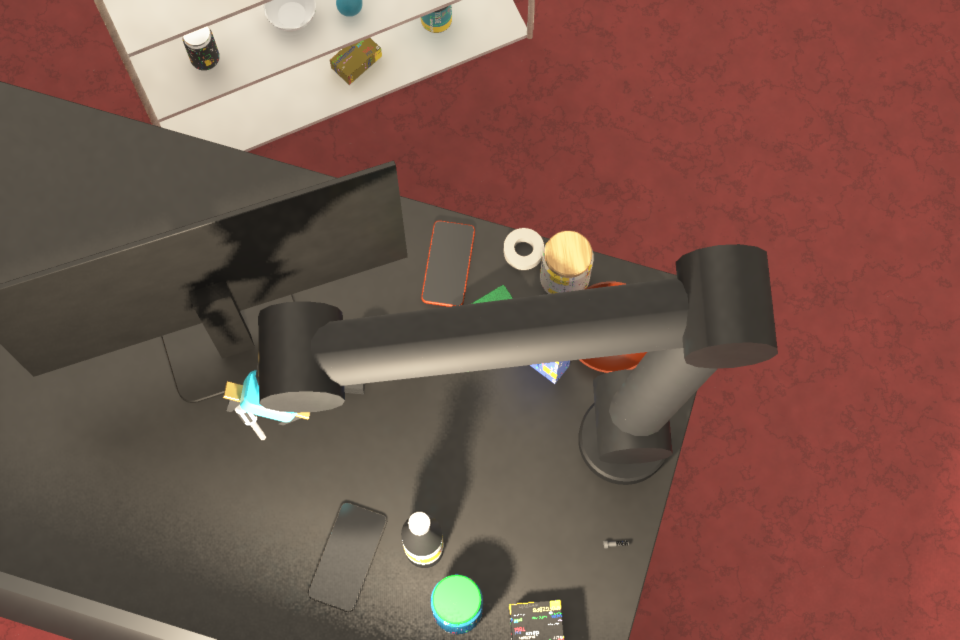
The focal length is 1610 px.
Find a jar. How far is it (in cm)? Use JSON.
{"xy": [566, 263], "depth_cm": 251.0}
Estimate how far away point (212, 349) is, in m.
2.586
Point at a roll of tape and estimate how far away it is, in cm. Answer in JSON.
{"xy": [527, 238], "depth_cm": 263.2}
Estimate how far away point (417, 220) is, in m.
2.662
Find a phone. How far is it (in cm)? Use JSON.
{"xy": [347, 557], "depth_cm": 248.9}
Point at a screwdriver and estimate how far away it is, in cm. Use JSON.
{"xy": [250, 420], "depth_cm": 227.6}
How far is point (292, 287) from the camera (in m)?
2.461
